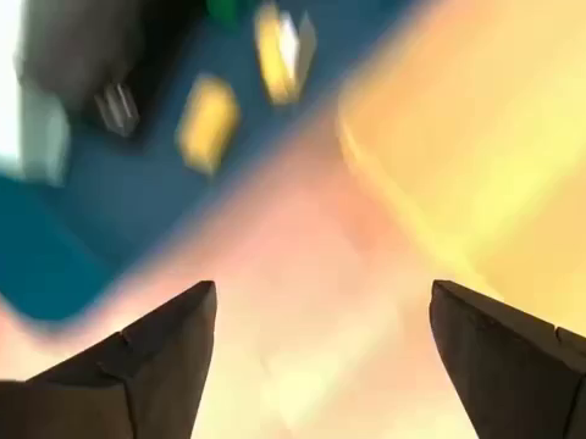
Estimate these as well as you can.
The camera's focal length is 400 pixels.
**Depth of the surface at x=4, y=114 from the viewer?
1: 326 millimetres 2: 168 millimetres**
2

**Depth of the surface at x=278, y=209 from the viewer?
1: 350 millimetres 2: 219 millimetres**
2

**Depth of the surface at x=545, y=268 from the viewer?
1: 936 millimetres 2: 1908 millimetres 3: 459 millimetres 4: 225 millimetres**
4

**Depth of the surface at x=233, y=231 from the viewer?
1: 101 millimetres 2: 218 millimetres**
2

